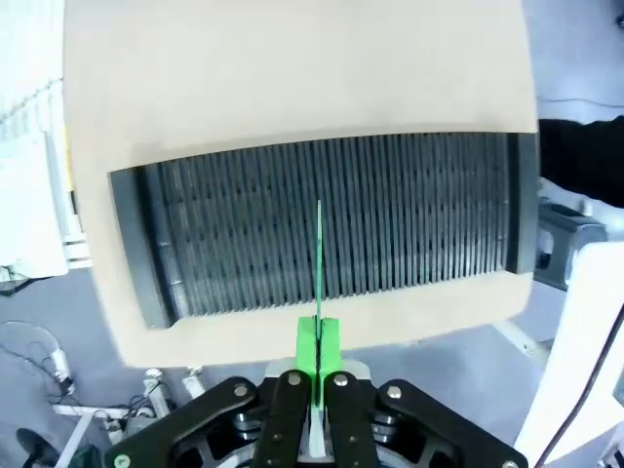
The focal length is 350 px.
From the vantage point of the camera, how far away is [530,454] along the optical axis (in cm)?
61.2

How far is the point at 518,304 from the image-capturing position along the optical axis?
1.519ft

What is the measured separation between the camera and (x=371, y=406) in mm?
97

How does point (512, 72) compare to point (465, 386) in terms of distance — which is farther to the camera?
point (465, 386)

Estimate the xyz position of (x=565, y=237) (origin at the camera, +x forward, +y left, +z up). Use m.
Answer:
(1.005, -0.892, 0.019)

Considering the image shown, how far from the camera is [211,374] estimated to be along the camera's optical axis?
145.1 cm

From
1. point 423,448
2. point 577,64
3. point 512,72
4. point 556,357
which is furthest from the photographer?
point 577,64

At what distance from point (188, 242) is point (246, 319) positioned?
4.70 inches

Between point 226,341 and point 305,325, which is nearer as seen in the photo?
point 305,325

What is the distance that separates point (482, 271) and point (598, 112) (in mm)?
1847

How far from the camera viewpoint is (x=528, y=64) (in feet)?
1.202

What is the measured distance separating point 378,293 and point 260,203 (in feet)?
0.601

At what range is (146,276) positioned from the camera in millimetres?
340

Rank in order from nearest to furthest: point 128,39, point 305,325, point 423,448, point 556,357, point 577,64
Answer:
point 423,448 → point 305,325 → point 128,39 → point 556,357 → point 577,64

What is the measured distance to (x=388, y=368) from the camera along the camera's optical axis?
5.182 ft

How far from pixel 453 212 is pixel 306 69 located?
23.3 centimetres

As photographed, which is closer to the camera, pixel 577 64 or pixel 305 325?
pixel 305 325

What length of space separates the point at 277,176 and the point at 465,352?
64.38 inches

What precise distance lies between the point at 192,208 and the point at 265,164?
0.294 feet

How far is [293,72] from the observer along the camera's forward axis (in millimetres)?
346

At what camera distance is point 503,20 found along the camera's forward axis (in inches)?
13.65

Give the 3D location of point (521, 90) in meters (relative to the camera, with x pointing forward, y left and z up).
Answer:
(0.376, -0.277, 0.203)

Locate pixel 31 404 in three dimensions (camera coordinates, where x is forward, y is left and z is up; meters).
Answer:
(1.410, 1.659, -0.953)
